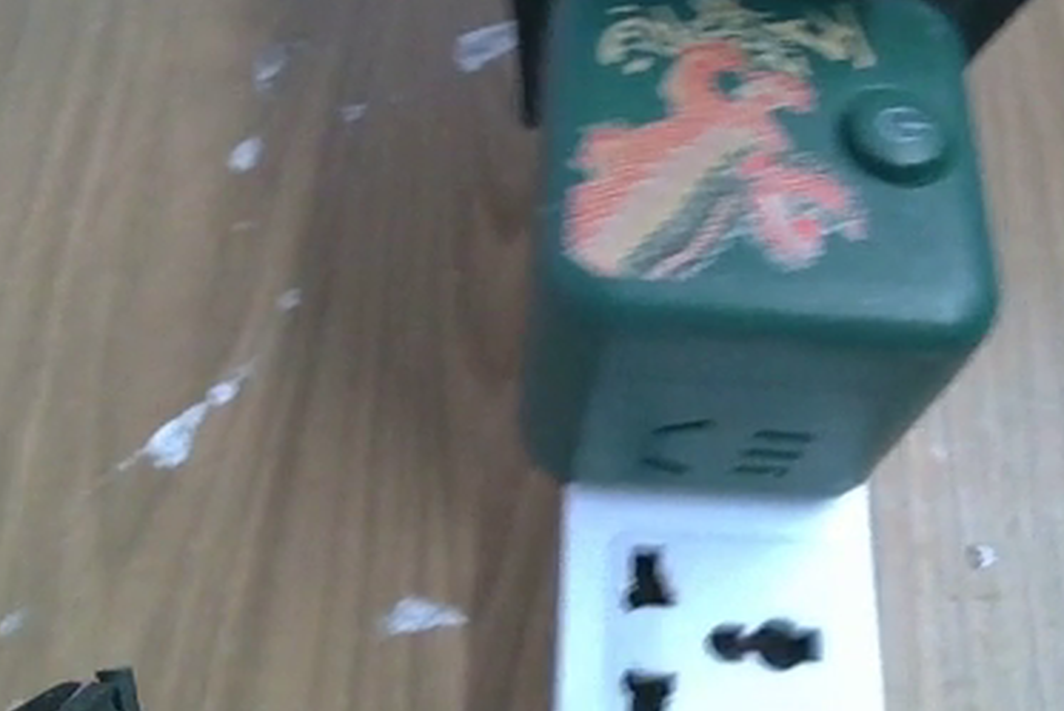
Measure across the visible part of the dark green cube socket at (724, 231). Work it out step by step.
True span ~ 5.4 cm
Opposite edges: (539, 218), (991, 250)
Span in the image = sqrt((991 - 539)**2 + (250 - 218)**2) = 453 px
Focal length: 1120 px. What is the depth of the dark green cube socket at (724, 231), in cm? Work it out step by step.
Distance from the camera = focal length * true span / span in the image = 1120 * 5.4 / 453 = 13.4 cm
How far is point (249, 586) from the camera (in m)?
0.20
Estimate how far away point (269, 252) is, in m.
0.23
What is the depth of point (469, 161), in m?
0.25
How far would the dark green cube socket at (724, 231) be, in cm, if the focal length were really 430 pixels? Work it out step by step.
Distance from the camera = focal length * true span / span in the image = 430 * 5.4 / 453 = 5.1 cm
